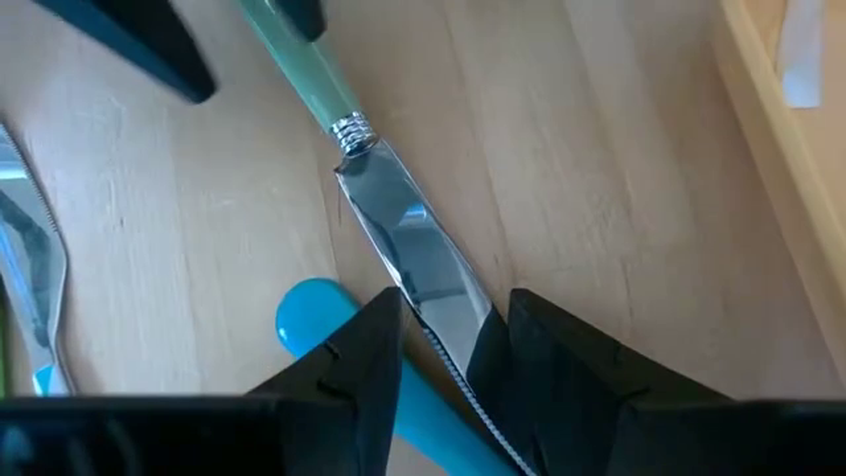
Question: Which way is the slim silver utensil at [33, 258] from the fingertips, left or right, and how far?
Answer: Left by 5.4 in

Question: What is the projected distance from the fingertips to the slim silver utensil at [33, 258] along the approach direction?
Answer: 1.2 in

